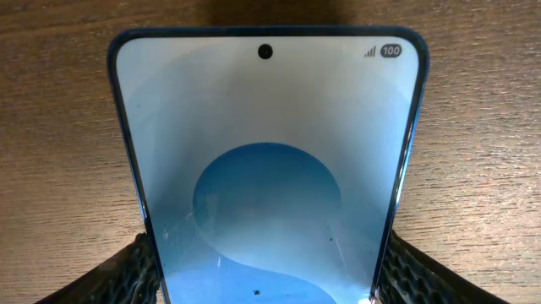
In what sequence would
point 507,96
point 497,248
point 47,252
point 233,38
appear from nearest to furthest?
point 233,38, point 507,96, point 497,248, point 47,252

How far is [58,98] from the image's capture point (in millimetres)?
105

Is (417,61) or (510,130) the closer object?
(417,61)

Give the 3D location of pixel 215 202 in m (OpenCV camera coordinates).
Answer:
(-0.016, 0.014, 0.079)

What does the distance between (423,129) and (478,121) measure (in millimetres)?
17

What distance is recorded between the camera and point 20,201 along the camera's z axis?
0.130 meters

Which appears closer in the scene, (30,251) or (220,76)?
(220,76)

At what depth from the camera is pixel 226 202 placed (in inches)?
3.13

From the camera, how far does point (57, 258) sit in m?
0.144

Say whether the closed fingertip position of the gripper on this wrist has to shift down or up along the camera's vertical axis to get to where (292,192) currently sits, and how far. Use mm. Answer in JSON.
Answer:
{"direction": "up", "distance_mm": 22}

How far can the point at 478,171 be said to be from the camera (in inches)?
3.91

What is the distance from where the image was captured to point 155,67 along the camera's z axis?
0.065 m

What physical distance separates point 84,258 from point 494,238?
0.192 metres

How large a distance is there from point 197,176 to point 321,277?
0.174ft

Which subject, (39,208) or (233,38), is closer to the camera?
(233,38)

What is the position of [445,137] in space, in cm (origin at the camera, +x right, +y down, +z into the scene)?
(6.1, -0.5, 9.6)

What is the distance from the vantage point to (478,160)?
0.321 ft

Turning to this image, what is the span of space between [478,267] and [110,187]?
0.164 m

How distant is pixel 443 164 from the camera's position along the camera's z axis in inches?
3.93

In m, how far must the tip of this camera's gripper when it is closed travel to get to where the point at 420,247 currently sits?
0.068

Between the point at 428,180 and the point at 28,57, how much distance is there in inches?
6.13

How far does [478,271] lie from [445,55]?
96 millimetres

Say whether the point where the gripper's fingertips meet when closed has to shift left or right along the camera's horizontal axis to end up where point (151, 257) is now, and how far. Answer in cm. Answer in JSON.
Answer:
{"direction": "left", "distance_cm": 3.7}

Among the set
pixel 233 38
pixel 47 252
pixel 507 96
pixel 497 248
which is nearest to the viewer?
pixel 233 38

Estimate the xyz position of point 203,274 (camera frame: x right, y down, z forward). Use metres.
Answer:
(-0.023, 0.041, 0.091)

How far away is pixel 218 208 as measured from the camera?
0.263 ft

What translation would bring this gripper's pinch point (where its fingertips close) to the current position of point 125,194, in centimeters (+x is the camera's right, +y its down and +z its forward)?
(-6.4, -1.5, 2.6)
